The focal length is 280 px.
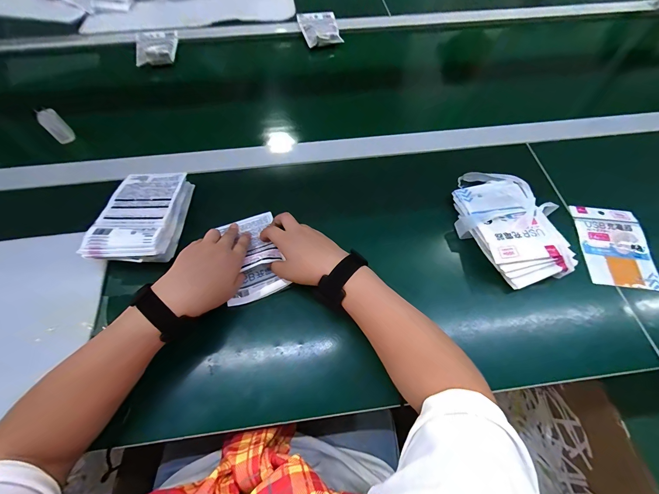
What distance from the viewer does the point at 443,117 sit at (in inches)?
56.82

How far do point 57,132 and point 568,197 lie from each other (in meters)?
0.994

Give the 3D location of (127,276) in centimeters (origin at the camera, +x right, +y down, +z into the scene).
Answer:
(-29.9, 4.3, 42.2)

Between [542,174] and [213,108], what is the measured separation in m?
0.917

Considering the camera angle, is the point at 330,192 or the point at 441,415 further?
the point at 330,192

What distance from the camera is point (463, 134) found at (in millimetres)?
559

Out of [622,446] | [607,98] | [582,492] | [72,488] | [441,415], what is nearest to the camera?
[441,415]

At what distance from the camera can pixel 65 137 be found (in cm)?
51.6

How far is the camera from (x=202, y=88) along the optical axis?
830mm

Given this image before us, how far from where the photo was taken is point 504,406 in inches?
36.70

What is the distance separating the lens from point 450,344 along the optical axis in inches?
12.81

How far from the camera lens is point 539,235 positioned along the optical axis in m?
0.401

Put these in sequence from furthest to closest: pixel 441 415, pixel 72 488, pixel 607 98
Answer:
pixel 607 98 > pixel 72 488 > pixel 441 415

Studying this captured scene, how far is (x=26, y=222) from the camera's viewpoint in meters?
0.506

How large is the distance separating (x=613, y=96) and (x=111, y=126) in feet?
4.717

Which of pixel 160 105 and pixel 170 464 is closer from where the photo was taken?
pixel 170 464

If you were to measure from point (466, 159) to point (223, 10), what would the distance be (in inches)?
32.35

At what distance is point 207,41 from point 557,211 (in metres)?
0.886

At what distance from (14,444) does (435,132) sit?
0.702m

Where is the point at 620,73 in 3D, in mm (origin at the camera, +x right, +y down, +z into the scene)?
(913, -545, 893)

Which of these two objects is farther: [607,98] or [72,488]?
[607,98]

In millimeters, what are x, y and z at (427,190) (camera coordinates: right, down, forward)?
(229, -131, 665)

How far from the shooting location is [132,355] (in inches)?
11.84
